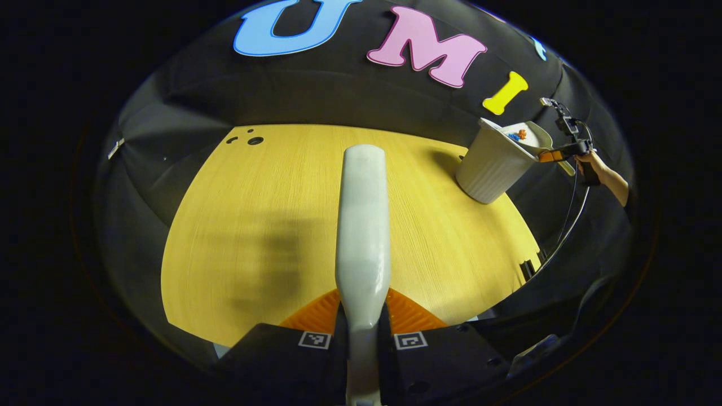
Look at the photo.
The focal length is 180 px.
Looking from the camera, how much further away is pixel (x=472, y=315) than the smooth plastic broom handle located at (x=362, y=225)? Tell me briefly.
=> Estimated 13.4 cm.
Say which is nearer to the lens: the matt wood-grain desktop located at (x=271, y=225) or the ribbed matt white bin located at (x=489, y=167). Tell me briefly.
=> The matt wood-grain desktop.
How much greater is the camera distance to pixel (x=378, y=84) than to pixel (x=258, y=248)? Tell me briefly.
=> 17.2 cm farther.
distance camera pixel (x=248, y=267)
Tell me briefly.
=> 24.1 cm.
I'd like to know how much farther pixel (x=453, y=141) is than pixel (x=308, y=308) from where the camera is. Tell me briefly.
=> It's 61.2 cm deeper.
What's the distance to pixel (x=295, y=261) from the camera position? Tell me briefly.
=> 27.1 cm, roughly.
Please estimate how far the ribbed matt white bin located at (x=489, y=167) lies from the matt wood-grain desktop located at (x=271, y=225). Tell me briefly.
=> Looks like 56.0 cm.
